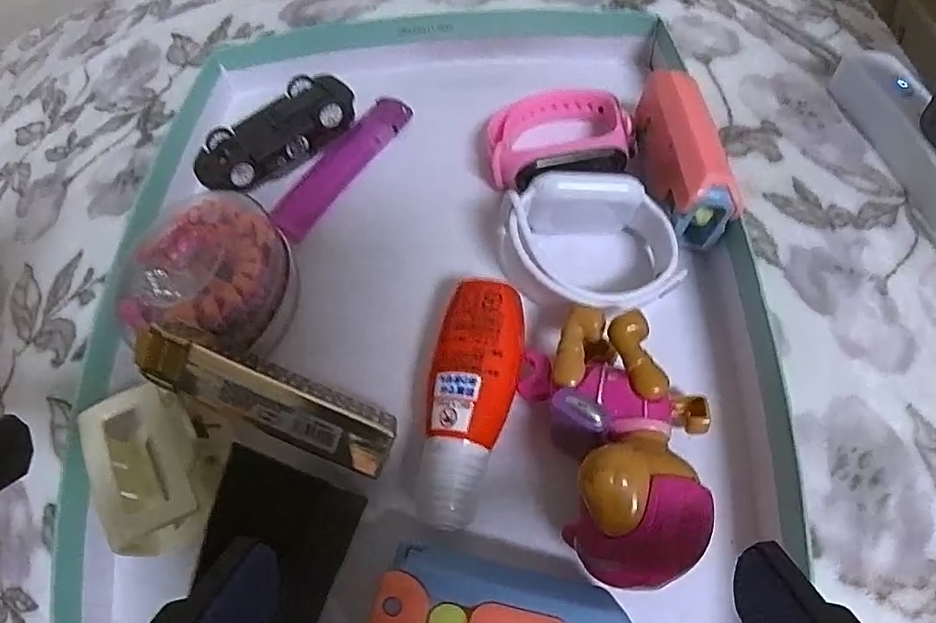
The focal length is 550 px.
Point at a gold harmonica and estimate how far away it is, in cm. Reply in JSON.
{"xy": [290, 406], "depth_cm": 14.5}
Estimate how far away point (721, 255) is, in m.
0.186
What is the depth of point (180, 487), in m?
0.146
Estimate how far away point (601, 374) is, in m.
0.155
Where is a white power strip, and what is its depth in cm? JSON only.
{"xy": [882, 95], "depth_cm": 21.2}
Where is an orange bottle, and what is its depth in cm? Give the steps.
Position in the image: (484, 326)
Endpoints: (446, 526), (491, 280)
Apparent size = √((491 − 446)² + (526 − 280)²) = 250 px
Physical size ≈ 7.5 cm
Distance = focal length × physical size / apparent size = 550 × 7.5 / 250 = 16.5 cm
